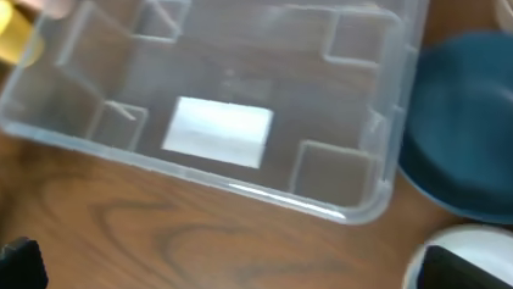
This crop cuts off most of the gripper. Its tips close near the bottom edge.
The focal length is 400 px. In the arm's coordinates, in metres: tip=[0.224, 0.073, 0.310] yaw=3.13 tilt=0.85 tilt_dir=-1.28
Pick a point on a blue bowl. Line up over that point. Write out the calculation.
Blue bowl: at (509, 135)
Going straight down, the gripper lands at: (334, 282)
Gap right in the picture ~ 0.174 m
Gap up in the picture ~ 0.128 m
Picture right, in the arm's axes = (cos(yaw), sin(yaw)) = (cos(3.13), sin(3.13)) = (-1.000, 0.012)
Picture up, in the arm's axes = (-sin(yaw), cos(yaw)) = (-0.012, -1.000)
Move = gap right * picture right + gap up * picture up = 0.174 * (-1.000, 0.012) + 0.128 * (-0.012, -1.000) = (-0.176, -0.126) m
Target = tip + move = (0.224, 0.073) + (-0.176, -0.126) = (0.048, -0.053) m
Distance to move = sqrt((-0.176)**2 + (-0.126)**2) = 0.216 m
Lined up before moving (within 0.02 m)? 0.216 >= 0.02, so no
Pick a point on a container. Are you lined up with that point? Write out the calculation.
Container: at (219, 76)
Going straight down, the gripper lands at: (334, 282)
Gap right in the picture ~ -0.116 m
Gap up in the picture ~ 0.238 m
Picture right, in the arm's axes = (cos(yaw), sin(yaw)) = (cos(3.13), sin(3.13)) = (-1.000, 0.012)
Picture up, in the arm's axes = (-sin(yaw), cos(yaw)) = (-0.012, -1.000)
Move = gap right * picture right + gap up * picture up = -0.116 * (-1.000, 0.012) + 0.238 * (-0.012, -1.000) = (0.113, -0.239) m
Target = tip + move = (0.224, 0.073) + (0.113, -0.239) = (0.337, -0.166) m
Distance to move = sqrt(0.113**2 + (-0.239)**2) = 0.264 m
Lined up (within 0.02 m)? 0.264 >= 0.02, so no
